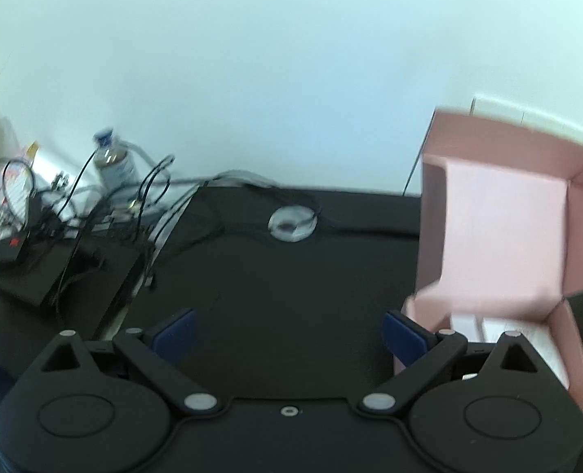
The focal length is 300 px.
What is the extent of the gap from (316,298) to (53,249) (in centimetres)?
36.6

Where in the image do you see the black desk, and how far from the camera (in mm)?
(281, 284), 315 mm

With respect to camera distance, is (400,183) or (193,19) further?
(400,183)

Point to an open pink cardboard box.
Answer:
(501, 236)

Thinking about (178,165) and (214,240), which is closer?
(214,240)

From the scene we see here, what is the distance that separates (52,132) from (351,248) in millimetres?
621

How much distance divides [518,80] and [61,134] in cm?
80.0

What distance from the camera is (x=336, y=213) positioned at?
0.397m

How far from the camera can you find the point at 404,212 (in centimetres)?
39.4

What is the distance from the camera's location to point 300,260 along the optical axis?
1.116ft

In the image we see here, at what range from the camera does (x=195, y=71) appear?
375mm

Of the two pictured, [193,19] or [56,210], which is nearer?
[193,19]

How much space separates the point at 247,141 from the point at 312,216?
15.5cm

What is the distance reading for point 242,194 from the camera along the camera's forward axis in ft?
1.440

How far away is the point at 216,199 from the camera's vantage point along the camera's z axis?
0.432 m

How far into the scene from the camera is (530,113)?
312 millimetres

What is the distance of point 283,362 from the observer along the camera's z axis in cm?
24.9

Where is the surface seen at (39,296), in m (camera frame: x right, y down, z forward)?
(-0.307, 0.072, 0.272)

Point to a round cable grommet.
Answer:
(291,223)

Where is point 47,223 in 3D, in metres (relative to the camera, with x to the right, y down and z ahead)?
(-0.395, -0.024, 0.377)

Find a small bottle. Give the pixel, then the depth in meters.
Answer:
(116, 164), 0.440 meters
